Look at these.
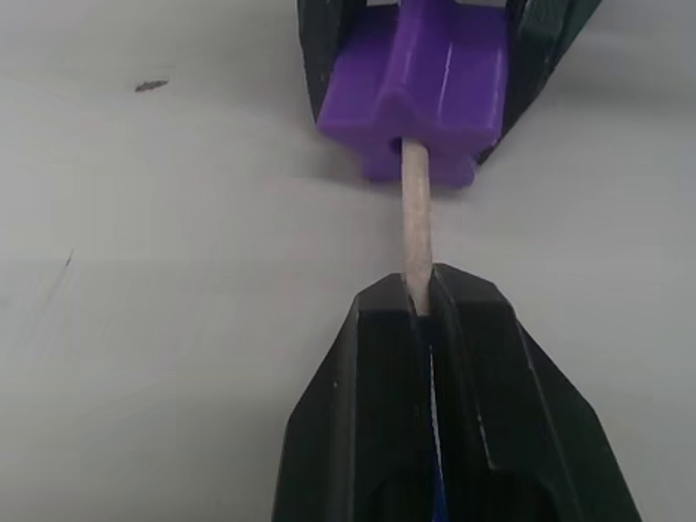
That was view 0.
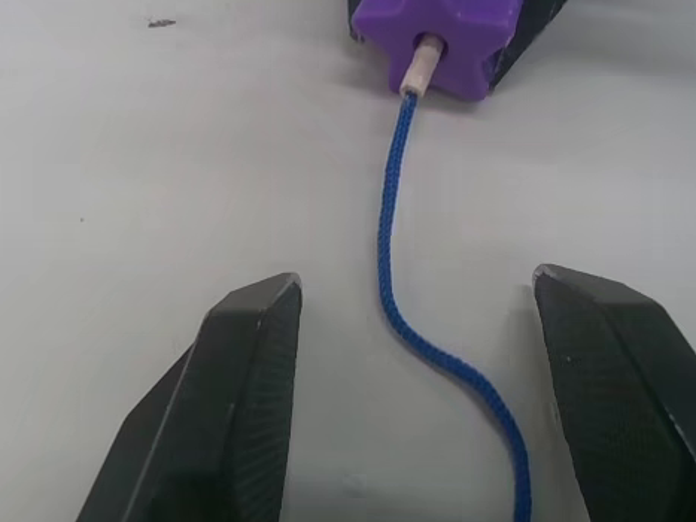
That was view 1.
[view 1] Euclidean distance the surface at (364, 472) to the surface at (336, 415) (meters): 0.010
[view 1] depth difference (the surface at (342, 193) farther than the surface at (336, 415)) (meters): 0.023
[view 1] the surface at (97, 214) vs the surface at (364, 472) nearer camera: surface at (364, 472)
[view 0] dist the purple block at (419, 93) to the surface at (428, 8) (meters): 0.018
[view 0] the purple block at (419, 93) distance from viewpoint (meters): 0.105
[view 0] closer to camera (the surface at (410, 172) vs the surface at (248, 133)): surface at (410, 172)
